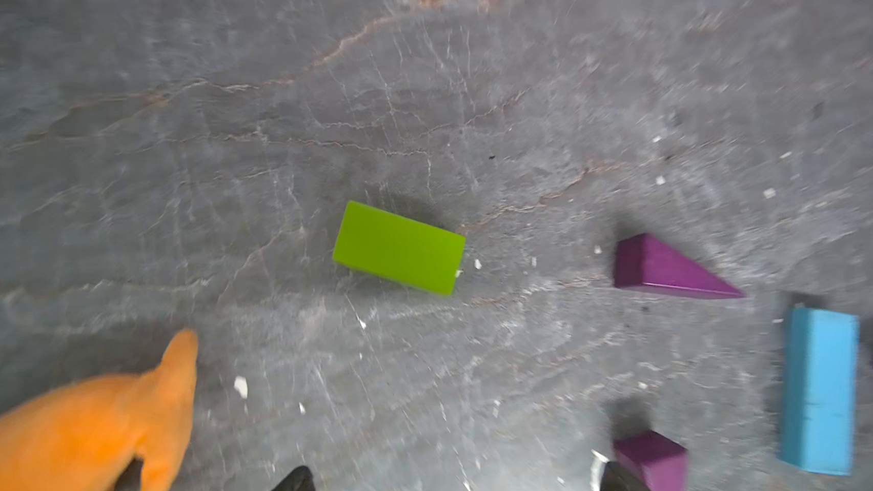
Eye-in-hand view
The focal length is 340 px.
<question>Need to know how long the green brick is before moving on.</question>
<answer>2.3 inches</answer>
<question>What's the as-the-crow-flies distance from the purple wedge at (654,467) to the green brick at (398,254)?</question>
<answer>6.2 inches</answer>
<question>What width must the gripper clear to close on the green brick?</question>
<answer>1.1 inches</answer>
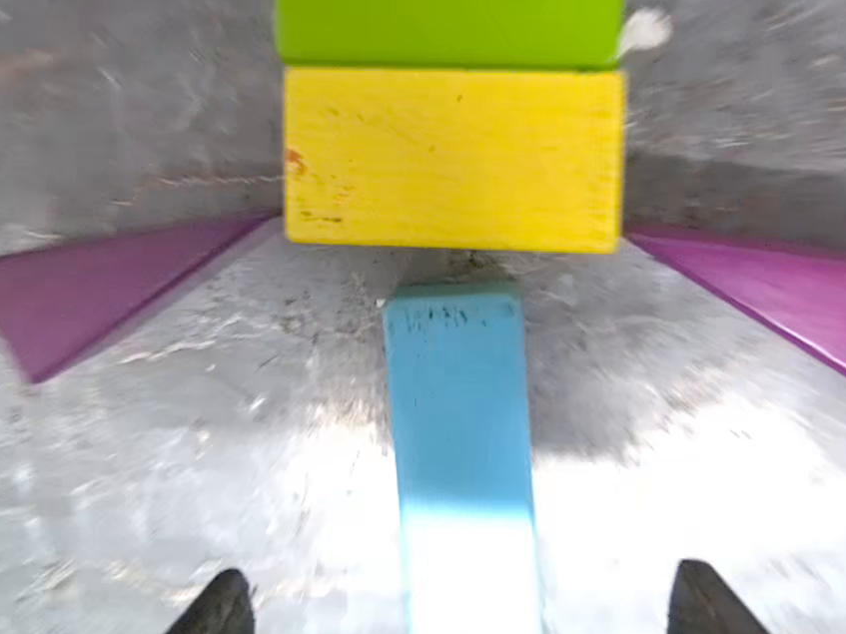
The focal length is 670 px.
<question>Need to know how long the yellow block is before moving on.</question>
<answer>2.4 inches</answer>
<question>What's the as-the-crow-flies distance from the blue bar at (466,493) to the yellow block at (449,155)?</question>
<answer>2.6 inches</answer>
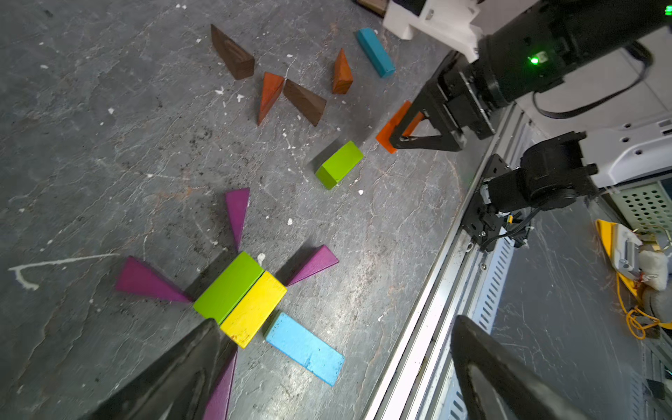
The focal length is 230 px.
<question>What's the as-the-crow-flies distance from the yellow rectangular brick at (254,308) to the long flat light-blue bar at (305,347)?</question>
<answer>2.7 inches</answer>
